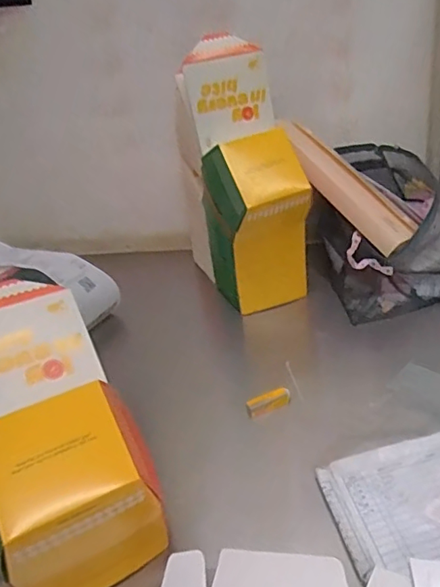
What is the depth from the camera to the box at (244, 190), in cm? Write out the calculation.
Opposite edges: (226, 32), (262, 311)
Actual size parallel to the image plane: about 37.7 cm
Apparent size = sqrt((262 - 226)^2 + (311 - 32)^2) = 281 px
Focal length: about 520 px
Depth = focal length * actual size / apparent size = 520 * 37.7 / 281 = 69.8 cm
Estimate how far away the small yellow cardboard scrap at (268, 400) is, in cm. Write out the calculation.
Opposite edges: (246, 410), (290, 392)
Actual size parallel to the image plane: about 5.2 cm
Apparent size = sqrt((290 - 246)^2 + (410 - 392)^2) = 48 px
Depth = focal length * actual size / apparent size = 520 * 5.2 / 48 = 56.3 cm
